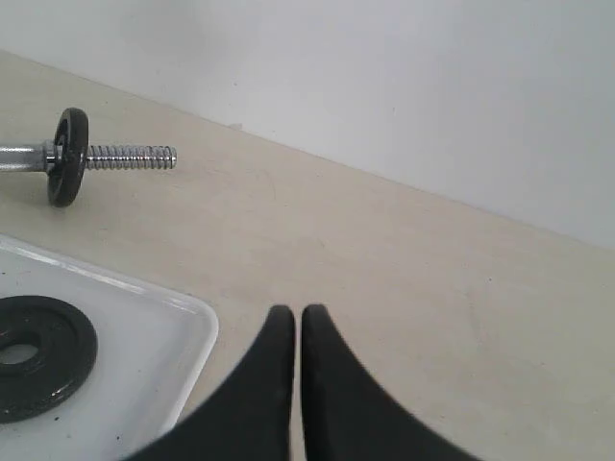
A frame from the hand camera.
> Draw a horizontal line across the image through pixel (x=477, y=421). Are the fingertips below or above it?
Above
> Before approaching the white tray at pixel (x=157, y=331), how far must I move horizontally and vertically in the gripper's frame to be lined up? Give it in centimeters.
10.6 left / 13.4 down
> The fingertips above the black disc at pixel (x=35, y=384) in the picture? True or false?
True
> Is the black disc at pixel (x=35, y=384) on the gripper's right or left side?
left
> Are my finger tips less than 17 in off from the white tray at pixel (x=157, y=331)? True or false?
True
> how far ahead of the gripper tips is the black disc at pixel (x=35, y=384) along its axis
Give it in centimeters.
12.8
